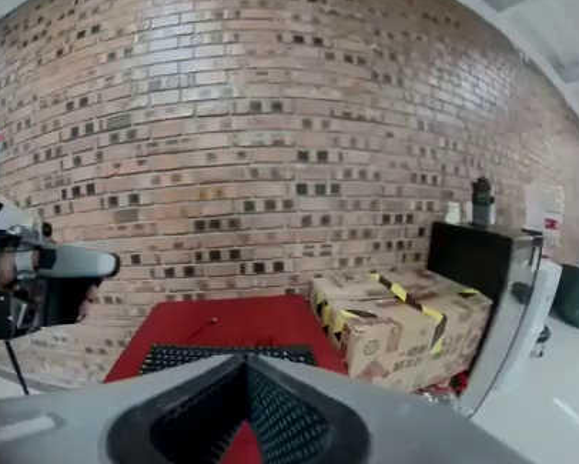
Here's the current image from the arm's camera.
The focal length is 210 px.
<question>What is the direct line distance between the spot at pixel [367, 76] and the spot at pixel [166, 206]? Measure in centimeters. Use a full sentence.</question>
<answer>The spot at pixel [367, 76] and the spot at pixel [166, 206] sit about 97.7 cm from each other.</answer>
<question>What is the direct line distance between the spot at pixel [53, 174] and the spot at pixel [355, 133]? Measure in centimeters. Use a full sentence.</question>
<answer>The spot at pixel [53, 174] and the spot at pixel [355, 133] sit about 127.3 cm from each other.</answer>
<question>What is the direct line distance between the spot at pixel [131, 361] and the spot at pixel [332, 60]? Measure in centimeters. Use a full sentence.</question>
<answer>The spot at pixel [131, 361] and the spot at pixel [332, 60] sit about 125.7 cm from each other.</answer>
<question>Estimate the distance from the camera to the spot at pixel [131, 361]. Measure in centimeters. Use a full sentence.</question>
<answer>The range from the camera to the spot at pixel [131, 361] is 42.0 cm.</answer>
<question>Are the camera and the spot at pixel [166, 206] separated by more than 50 cm? True or false?</question>
<answer>true</answer>
<question>Range to the spot at pixel [355, 133]? Measure in centimeters. Use a full sentence.</question>
<answer>The distance between the lens and the spot at pixel [355, 133] is 84.1 cm.</answer>
<question>Looking at this photo, what's the depth of the spot at pixel [332, 60]? Measure in centimeters. Use a full sentence.</question>
<answer>Relative to the camera, the spot at pixel [332, 60] sits at a depth of 76.9 cm.</answer>
<question>What's the camera depth reading for the spot at pixel [345, 217]? Measure in centimeters. Use a full sentence.</question>
<answer>Measured from the camera, the spot at pixel [345, 217] is 89.2 cm away.</answer>
